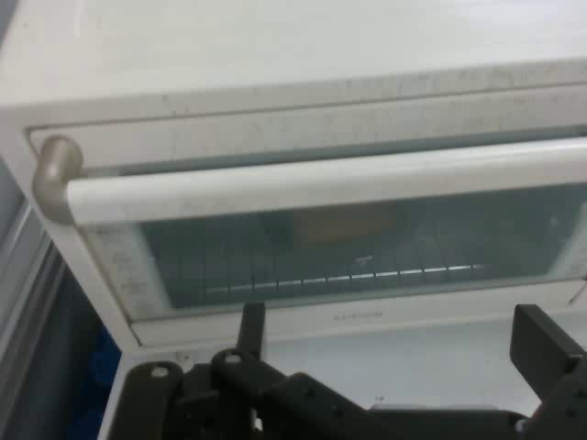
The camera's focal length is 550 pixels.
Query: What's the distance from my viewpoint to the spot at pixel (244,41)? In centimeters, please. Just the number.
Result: 30.9
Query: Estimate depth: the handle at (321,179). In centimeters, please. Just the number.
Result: 27.8
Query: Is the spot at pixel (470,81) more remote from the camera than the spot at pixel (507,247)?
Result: no
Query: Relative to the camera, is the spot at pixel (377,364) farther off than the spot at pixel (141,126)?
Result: yes
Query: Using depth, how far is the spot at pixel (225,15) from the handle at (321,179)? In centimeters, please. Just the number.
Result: 12.1
